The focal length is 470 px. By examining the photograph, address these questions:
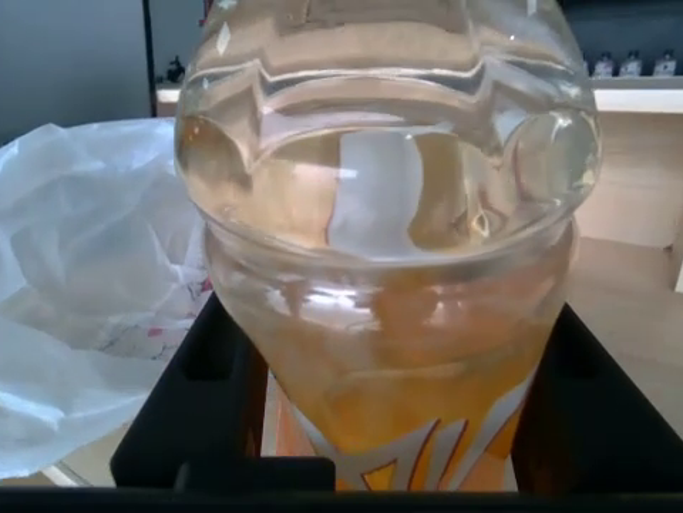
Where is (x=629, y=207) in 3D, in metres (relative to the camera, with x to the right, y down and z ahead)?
(0.313, -0.053, 0.503)

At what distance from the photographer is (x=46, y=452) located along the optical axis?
22.3 cm

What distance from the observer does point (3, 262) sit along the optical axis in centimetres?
35.6

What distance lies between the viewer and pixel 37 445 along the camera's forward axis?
0.229m

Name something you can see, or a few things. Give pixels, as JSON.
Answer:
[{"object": "bottle", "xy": [387, 258]}]

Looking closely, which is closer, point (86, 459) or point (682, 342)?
point (86, 459)

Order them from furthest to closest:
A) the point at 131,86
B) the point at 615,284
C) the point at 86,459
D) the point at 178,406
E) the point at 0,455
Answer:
the point at 131,86 > the point at 615,284 > the point at 86,459 > the point at 0,455 > the point at 178,406

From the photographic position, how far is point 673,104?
35.9 centimetres

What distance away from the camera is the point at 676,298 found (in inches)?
16.89

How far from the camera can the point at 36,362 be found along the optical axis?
0.974ft

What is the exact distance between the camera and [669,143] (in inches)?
17.88

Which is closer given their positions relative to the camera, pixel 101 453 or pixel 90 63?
pixel 101 453

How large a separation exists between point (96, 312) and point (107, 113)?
421mm

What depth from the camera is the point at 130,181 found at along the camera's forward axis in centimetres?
43.1

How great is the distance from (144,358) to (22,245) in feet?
0.432

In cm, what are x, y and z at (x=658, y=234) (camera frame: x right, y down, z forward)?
(34.3, -2.4, 50.1)

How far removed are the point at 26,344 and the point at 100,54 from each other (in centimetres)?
57.2

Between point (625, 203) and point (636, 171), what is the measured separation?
3.6 centimetres
